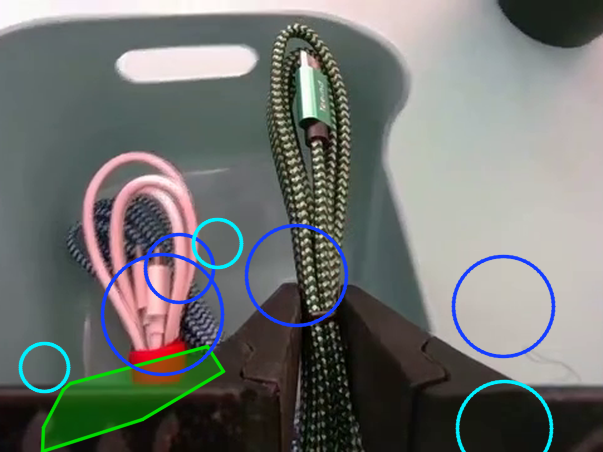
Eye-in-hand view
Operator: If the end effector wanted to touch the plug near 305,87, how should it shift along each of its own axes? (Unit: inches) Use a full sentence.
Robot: My fingers reach the plug near 305,87 once I move 0.2 inches left, 2.1 inches up and 0.7 inches forward.
